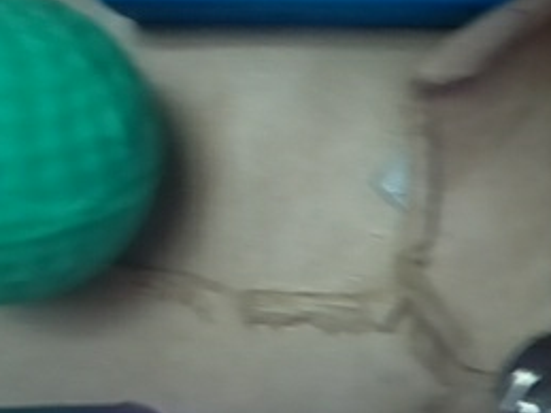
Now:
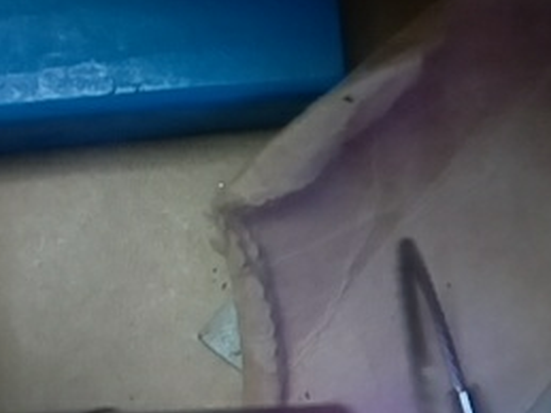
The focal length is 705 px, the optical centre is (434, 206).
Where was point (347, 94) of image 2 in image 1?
[517, 7]
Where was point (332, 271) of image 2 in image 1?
[480, 144]
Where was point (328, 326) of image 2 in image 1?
[471, 185]
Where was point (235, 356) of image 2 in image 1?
[401, 196]
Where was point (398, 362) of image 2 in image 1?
[520, 220]
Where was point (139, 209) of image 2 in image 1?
[340, 78]
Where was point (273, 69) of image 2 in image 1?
out of view
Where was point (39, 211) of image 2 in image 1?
[267, 70]
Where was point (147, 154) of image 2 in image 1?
[350, 36]
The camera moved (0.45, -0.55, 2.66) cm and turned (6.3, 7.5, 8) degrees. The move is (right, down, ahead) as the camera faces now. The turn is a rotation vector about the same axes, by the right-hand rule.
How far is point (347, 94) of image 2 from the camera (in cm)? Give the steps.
In image 1: (517, 7)
Lens distortion: small
Corrected for the turn = (517, 7) rotated by (-6.3, -7.5, -8) degrees = (401, 86)
Parallax in x = 401 - 347 = 54 px
Pixels from centre = 401 - 434 = -33 px
Depth = (focal length × move right - pixels from centre × move ahead) / parallax = (705 × 0.45 - (-33) × 2.66) / 54 = (317.25 - (-87.78)) / 54 = 405.03 / 54 = 7.5 cm
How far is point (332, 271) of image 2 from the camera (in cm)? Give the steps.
In image 1: (480, 144)
Lens distortion: small
Corrected for the turn = (480, 144) rotated by (-6.3, -7.5, -8) degrees = (384, 222)
Parallax in x = 384 - 332 = 52 px
Pixels from centre = 384 - 434 = -50 px
Depth = (focal length × move right - pixels from centre × move ahead) / parallax = (705 × 0.45 - (-50) × 2.66) / 52 = (317.25 - (-133)) / 52 = 450.25 / 52 = 8.7 cm
